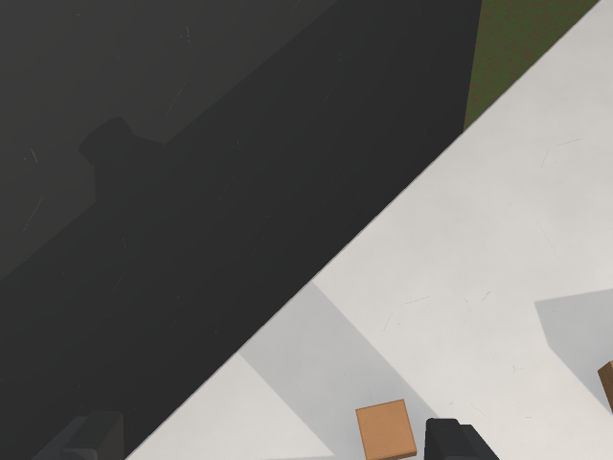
What distance is pixel (400,83) from the camera at?
93.7 cm
What is the depth value of the block located at (386,431)?
32.6 cm
What is the range offset of pixel (289,250) behind pixel (70,359)?
27.0 cm
